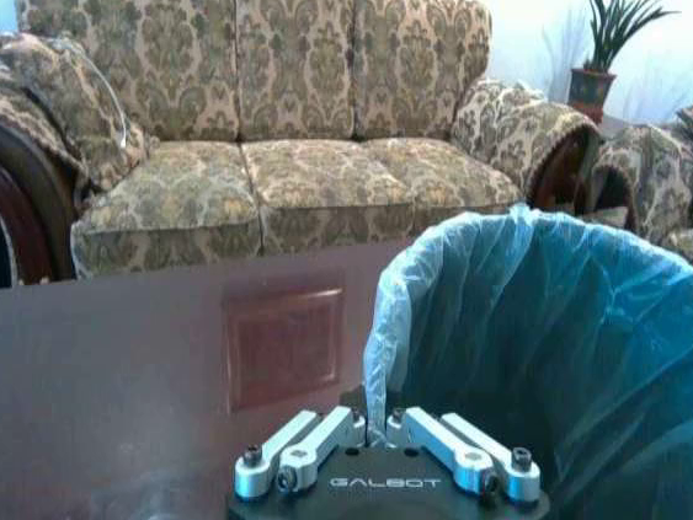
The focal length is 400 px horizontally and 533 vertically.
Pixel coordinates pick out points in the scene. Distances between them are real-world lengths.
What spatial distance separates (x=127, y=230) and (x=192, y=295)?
0.495 m

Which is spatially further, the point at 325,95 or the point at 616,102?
the point at 616,102

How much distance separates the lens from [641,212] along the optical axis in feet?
4.871

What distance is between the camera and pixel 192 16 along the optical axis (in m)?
1.549

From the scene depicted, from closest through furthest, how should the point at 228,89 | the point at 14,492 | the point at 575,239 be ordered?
the point at 575,239 → the point at 14,492 → the point at 228,89

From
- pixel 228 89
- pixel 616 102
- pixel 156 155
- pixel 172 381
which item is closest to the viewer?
pixel 172 381

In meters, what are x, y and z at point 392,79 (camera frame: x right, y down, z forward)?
(0.206, -0.629, 1.850)

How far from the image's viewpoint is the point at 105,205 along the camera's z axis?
1.142 m

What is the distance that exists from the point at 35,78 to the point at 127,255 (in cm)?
44.5

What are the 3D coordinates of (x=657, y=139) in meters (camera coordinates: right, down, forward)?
(1.162, -0.338, 1.467)

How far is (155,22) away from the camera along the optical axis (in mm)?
1503

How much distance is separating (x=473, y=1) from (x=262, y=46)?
1.062 m

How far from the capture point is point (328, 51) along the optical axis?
1752 mm

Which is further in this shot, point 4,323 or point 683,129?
point 683,129

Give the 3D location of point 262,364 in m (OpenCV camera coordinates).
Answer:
(-0.133, 0.123, 0.627)

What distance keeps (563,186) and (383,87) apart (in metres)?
0.854

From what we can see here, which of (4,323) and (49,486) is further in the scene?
(4,323)

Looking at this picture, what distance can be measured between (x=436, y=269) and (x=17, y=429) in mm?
551

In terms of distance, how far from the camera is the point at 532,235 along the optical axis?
11.08 inches

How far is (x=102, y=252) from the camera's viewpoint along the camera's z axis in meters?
1.115

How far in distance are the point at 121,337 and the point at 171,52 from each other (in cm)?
116.5

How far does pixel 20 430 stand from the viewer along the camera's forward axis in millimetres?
500

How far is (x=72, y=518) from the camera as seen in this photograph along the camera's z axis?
418 millimetres
